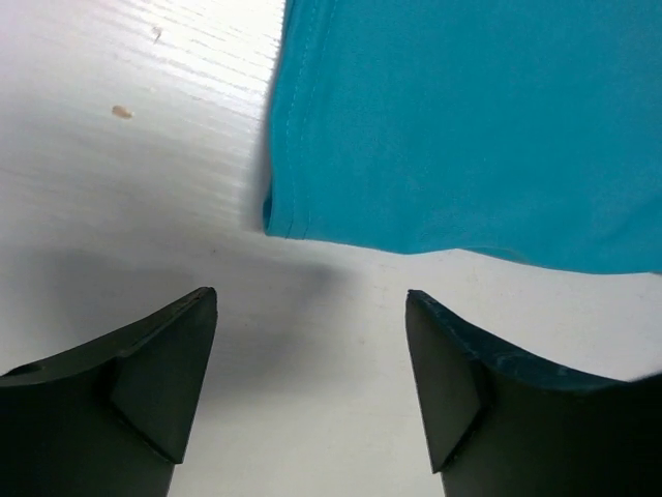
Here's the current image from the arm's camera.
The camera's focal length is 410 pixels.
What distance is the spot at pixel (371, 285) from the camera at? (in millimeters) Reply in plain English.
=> In this image, the depth of the spot at pixel (371, 285) is roughly 202 millimeters.
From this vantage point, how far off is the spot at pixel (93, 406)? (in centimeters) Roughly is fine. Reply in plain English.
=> The z-distance from the camera to the spot at pixel (93, 406) is 7 centimeters.
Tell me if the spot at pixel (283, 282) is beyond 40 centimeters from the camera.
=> No
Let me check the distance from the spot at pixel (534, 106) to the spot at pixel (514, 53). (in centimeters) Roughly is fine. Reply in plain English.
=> The distance of the spot at pixel (534, 106) from the spot at pixel (514, 53) is about 3 centimeters.
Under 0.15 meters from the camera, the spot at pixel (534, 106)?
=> No
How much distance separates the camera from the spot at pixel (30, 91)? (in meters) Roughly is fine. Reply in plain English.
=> Looking through the camera, the spot at pixel (30, 91) is about 0.13 meters away.
